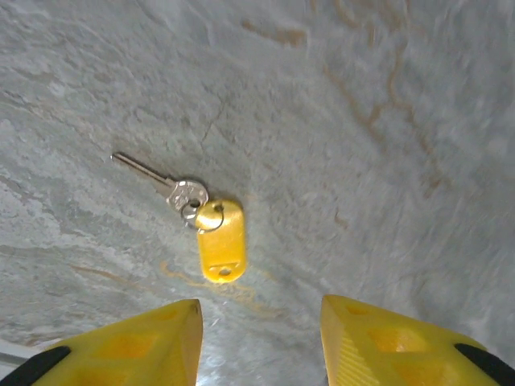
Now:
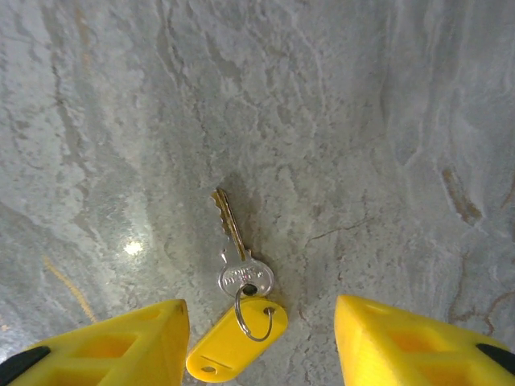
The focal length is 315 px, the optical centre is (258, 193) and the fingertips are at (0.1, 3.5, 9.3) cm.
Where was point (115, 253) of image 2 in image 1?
[101, 236]
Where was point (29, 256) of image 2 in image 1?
[62, 269]
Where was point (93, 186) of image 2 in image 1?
[51, 205]
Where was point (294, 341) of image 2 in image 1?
[263, 217]
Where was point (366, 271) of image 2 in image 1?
[262, 135]
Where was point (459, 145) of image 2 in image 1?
[237, 2]
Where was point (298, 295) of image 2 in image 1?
[233, 185]
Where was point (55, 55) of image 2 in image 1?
out of view
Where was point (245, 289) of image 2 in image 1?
[191, 204]
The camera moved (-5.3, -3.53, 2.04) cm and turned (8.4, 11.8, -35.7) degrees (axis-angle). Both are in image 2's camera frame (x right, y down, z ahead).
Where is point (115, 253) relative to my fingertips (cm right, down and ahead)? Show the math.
In image 1: (101, 236)
Lens distortion: small
Corrected for the turn = (101, 236) rotated by (-8.4, -11.8, 35.7) degrees = (2, 153)
Shift in x = 2 - 115 = -113 px
Pixels from centre = 2 - 258 = -256 px
Depth = (focal length × move right - pixels from centre × move ahead) / shift = (315 × (-5.3) - (-256) × 2.04) / (-113) = (-1669.5 - (-522.24)) / (-113) = -1147.26 / (-113) = 10.2 cm
Right of the camera = (x - centre x) × depth / focal length = (115 - 258) × 10.2 / 315 = -4.6 cm
Down from the camera = (y - centre y) × depth / focal length = (253 - 193) × 10.2 / 315 = 1.9 cm
From the fingertips = (right, down, depth) - fingertips = (-4.6, 1.9, 10.2) - (0.1, 3.5, 9.3) = (-4.7, -1.6, 0.9) cm
Between the fingers? maybe
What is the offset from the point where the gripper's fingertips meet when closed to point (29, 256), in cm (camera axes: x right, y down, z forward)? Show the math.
In image 1: (62, 269)
Lens distortion: small
Corrected for the turn = (62, 269) rotated by (-8.4, -11.8, 35.7) degrees = (-70, 155)
Shift in y = 155 - 256 = -101 px
Pixels from centre = 155 - 193 = -38 px
Depth = (focal length × move down - pixels from centre × move ahead) / shift = (315 × (-3.53) - (-38) × 2.04) / (-101) = (-1111.95 - (-77.52)) / (-101) = -1034.43 / (-101) = 10.2 cm
Right of the camera = (x - centre x) × depth / focal length = (29 - 258) × 10.2 / 315 = -7.4 cm
Down from the camera = (y - centre y) × depth / focal length = (256 - 193) × 10.2 / 315 = 2.0 cm
From the fingertips = (right, down, depth) - fingertips = (-7.4, 2.0, 10.2) - (0.1, 3.5, 9.3) = (-7.5, -1.5, 0.9) cm
Between the fingers? no
